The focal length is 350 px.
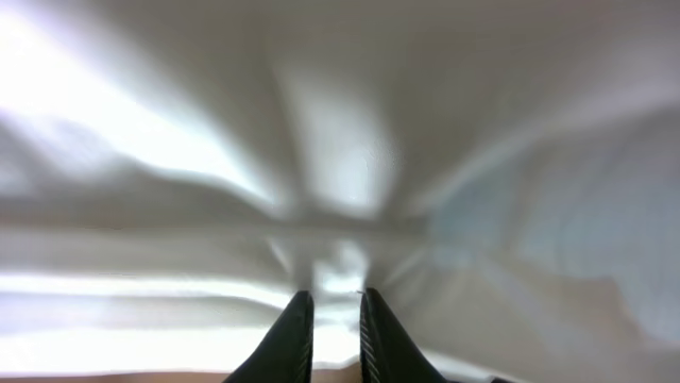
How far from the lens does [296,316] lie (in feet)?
0.25

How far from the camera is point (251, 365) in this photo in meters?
0.06

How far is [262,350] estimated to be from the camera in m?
0.06

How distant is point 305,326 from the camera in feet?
0.24

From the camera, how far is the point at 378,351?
0.205 feet

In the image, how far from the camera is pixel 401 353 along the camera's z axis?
61 mm

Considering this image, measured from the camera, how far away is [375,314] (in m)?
0.08
